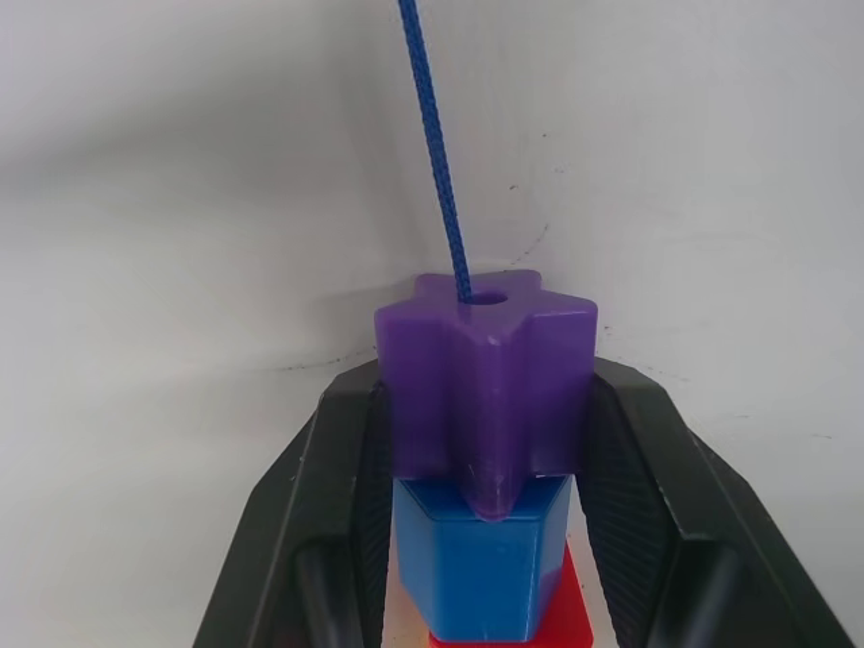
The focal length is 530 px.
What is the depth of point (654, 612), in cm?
6.2
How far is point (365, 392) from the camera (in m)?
0.076
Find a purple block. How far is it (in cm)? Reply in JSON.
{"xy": [488, 380], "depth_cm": 7.3}
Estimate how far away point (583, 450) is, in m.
0.085
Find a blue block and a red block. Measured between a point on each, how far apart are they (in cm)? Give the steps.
Blue block: pixel (478, 567), depth ≈ 9.1 cm
Red block: pixel (575, 614), depth ≈ 10.4 cm
Difference across the image ≈ 2.6 cm
Depth difference = 10.4 - 9.1 = 1.3 cm
Distance = √(difference across the image² + depth difference²) = √(2.6² + 1.3²) = 2.9 cm
